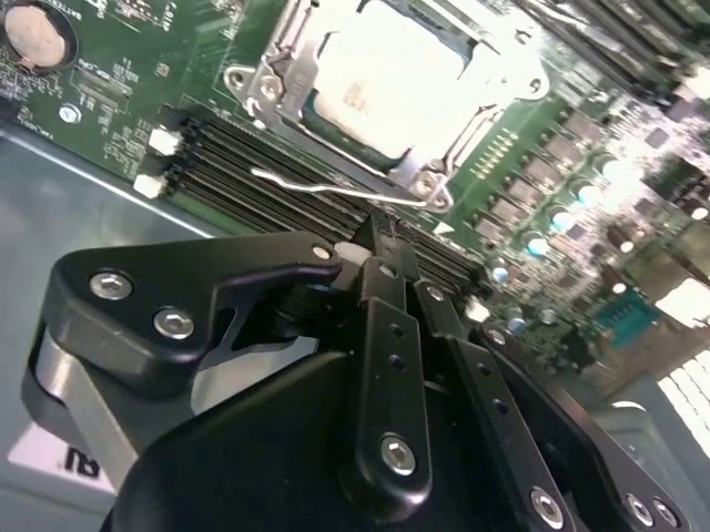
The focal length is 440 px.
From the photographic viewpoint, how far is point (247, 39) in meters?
0.155

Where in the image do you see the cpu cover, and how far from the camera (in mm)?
(291, 55), 152 mm

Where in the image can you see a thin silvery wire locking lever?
[333,191]

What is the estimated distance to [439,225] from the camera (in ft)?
0.631

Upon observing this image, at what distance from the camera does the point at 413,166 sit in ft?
0.561

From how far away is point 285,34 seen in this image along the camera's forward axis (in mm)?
148

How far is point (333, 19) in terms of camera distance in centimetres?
14.4

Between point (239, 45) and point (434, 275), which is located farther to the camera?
point (434, 275)

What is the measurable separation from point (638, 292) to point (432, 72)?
0.457 ft

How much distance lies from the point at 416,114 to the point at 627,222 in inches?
4.12

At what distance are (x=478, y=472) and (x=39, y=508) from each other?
0.094 m

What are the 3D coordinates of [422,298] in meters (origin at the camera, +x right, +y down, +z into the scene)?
(0.019, 0.009, 0.119)

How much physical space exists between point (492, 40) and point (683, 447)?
169 mm

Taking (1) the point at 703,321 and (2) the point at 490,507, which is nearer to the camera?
(2) the point at 490,507

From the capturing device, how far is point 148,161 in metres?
0.164

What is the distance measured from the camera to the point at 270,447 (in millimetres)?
62

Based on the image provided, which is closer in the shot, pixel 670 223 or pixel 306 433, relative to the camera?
pixel 306 433

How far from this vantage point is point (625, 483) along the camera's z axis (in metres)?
0.082

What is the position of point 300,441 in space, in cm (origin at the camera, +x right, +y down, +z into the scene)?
(-0.8, 2.6, 6.5)
